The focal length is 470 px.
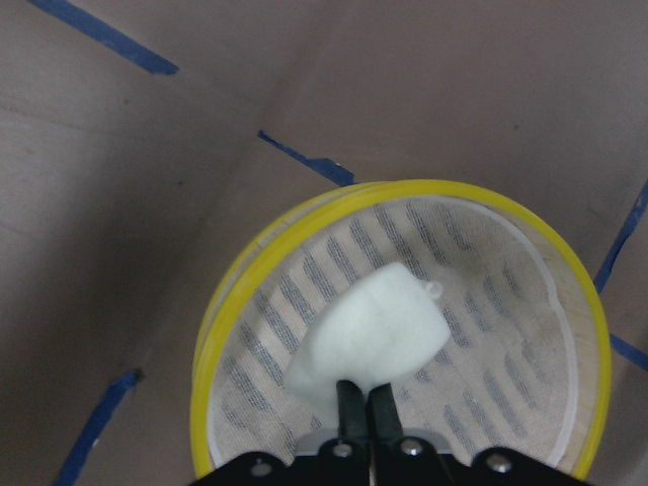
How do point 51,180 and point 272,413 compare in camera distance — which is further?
point 51,180

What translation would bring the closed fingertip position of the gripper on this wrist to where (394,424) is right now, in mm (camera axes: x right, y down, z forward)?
(6, -8, -31)

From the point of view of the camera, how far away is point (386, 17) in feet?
0.86

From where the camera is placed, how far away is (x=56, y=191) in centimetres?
23.2

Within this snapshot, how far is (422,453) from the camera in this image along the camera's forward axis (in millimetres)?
112

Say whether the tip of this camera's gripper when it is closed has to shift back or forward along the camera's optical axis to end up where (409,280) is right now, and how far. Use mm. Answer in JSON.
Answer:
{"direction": "forward", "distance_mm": 25}

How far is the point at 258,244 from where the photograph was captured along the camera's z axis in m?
0.21

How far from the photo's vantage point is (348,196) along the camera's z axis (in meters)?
0.20

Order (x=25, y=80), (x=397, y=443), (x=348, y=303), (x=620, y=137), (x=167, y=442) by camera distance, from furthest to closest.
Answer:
(x=620, y=137), (x=167, y=442), (x=25, y=80), (x=348, y=303), (x=397, y=443)

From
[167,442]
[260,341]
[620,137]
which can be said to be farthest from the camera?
[620,137]

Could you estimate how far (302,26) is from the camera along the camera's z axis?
0.25 metres

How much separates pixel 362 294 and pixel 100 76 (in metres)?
0.17

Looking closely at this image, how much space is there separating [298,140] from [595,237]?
0.21m

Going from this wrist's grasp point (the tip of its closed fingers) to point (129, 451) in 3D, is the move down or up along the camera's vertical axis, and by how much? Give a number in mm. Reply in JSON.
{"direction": "down", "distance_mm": 54}

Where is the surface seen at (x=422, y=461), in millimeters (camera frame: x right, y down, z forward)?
(22, 51, 110)

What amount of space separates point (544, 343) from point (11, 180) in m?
0.27

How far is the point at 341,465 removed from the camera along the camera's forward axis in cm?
10.9

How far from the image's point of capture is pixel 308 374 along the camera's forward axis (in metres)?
0.17

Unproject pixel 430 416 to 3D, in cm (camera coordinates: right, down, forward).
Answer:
(4.8, 7.9, 21.6)

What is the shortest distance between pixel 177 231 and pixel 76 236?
0.05 m

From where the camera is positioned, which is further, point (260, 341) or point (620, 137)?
point (620, 137)

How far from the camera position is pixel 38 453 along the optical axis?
243mm

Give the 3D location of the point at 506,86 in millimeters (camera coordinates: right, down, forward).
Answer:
(108, -95, 283)

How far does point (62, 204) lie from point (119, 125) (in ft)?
0.16

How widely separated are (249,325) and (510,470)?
12.3cm

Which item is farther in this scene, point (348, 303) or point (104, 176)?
point (104, 176)

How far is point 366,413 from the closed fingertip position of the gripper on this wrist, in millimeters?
25
